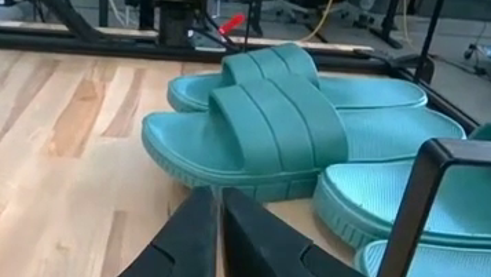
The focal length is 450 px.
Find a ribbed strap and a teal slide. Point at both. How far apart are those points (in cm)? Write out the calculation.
Ribbed strap: at (279, 116), depth: about 34.9 cm
Teal slide: at (256, 145), depth: about 33.6 cm
Gap across the image: about 3.0 cm
Depth gap = 34.9 - 33.6 = 1.3 cm
Straight-line distance = sqrt(gap across the image^2 + depth gap^2) = sqrt(3.0^2 + 1.3^2) = 3.3 cm
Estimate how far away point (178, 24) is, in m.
0.722
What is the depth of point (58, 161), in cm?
43.0
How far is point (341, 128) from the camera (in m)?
0.346
